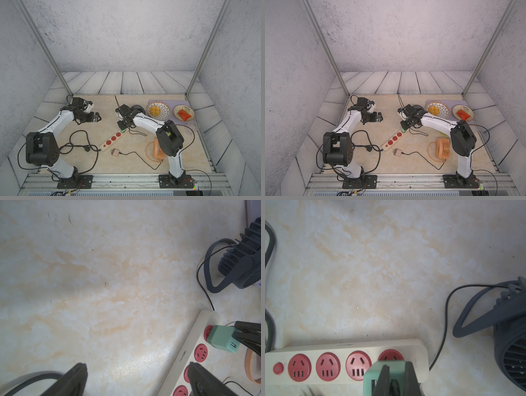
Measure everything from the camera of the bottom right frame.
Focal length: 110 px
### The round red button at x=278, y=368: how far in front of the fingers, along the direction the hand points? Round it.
3 centimeters ahead.

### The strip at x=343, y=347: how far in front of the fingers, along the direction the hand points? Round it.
4 centimeters ahead.

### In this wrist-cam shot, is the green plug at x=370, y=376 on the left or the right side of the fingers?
My answer: left.

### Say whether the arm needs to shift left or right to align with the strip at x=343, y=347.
Hmm, left.

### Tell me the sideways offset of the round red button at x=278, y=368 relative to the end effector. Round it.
Something like 16 centimeters to the left.

